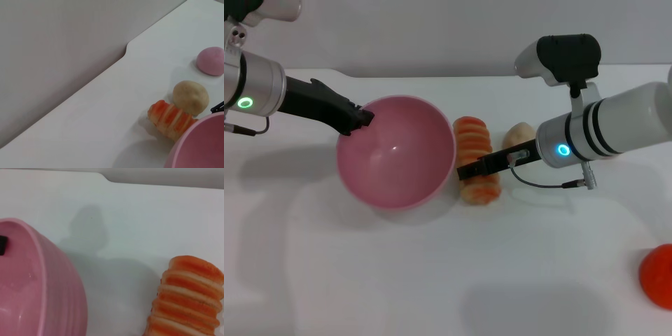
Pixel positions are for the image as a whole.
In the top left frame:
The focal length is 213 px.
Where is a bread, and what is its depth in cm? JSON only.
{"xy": [171, 117], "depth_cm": 32.5}
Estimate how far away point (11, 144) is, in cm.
34.3
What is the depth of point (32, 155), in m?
0.33
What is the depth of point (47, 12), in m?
0.30
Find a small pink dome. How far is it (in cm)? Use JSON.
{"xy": [211, 60], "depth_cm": 44.8}
